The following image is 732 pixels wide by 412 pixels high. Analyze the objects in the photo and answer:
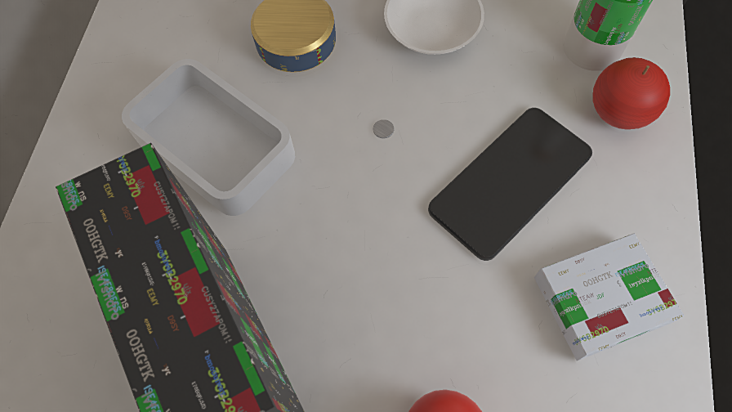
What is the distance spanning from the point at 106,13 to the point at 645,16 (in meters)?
0.584

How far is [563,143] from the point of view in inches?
22.40

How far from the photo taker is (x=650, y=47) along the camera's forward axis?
0.622 m

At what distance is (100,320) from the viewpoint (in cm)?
52.0

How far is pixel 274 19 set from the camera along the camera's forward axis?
23.88 inches

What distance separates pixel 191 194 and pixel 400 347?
0.792ft

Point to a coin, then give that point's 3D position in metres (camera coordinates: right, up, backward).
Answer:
(383, 128), at (0.017, 0.076, -0.588)

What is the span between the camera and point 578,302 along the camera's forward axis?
48.7 centimetres

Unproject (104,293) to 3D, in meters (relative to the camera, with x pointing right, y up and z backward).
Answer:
(-0.143, -0.048, -0.329)

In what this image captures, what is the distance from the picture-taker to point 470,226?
537 millimetres

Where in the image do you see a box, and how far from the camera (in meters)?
(607,296), 0.489 meters

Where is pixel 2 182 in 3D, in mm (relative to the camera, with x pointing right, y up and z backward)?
(-425, 27, -701)

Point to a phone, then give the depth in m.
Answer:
[509,183], 0.553 m

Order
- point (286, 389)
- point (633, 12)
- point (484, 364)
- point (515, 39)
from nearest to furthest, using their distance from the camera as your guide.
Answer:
point (286, 389) → point (484, 364) → point (633, 12) → point (515, 39)

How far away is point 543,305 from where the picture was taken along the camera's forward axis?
514 mm

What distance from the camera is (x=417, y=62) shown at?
0.622 m

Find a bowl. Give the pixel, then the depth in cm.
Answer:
(434, 24), 63.7 cm

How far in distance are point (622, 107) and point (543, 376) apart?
0.248 meters

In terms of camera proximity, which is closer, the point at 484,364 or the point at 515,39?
the point at 484,364

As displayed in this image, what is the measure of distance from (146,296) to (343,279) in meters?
0.225

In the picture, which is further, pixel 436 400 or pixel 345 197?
pixel 345 197
